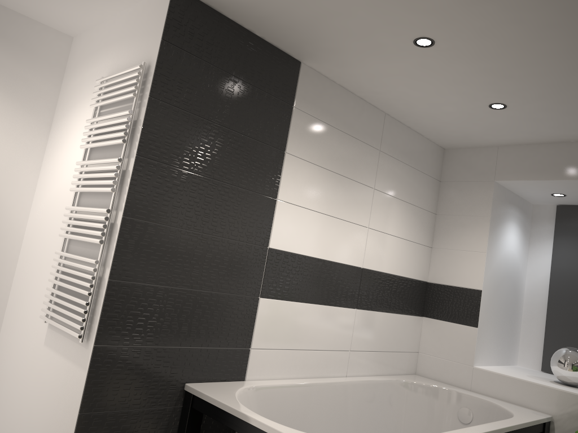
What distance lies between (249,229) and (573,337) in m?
2.92

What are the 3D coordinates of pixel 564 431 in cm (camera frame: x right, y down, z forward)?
(175, 146, 317)

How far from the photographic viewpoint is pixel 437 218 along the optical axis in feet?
13.5

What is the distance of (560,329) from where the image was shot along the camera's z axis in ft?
13.3

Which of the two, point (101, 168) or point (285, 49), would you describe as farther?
point (285, 49)

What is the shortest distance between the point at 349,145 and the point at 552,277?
223cm

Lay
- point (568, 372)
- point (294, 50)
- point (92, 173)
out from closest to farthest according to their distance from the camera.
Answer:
point (92, 173) < point (294, 50) < point (568, 372)

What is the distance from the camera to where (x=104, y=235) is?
2204 mm

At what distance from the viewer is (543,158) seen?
11.9 feet

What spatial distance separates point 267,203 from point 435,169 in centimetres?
187

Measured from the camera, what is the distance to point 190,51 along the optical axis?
7.98 ft

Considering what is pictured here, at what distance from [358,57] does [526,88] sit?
968mm

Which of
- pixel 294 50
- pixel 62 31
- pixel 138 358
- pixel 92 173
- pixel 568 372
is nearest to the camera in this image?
pixel 138 358

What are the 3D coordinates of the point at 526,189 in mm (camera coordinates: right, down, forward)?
(1865, -86, 3931)

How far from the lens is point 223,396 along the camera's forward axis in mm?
2311

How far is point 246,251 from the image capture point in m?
2.71

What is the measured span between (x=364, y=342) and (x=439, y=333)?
30.2 inches

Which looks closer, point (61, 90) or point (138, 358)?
point (138, 358)

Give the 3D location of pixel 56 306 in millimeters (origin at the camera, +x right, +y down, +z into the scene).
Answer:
(-1099, 502, 2361)

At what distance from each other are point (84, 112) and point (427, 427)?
307 cm

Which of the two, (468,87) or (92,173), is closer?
(92,173)

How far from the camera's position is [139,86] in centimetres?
231

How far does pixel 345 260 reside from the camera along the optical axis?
3303 millimetres
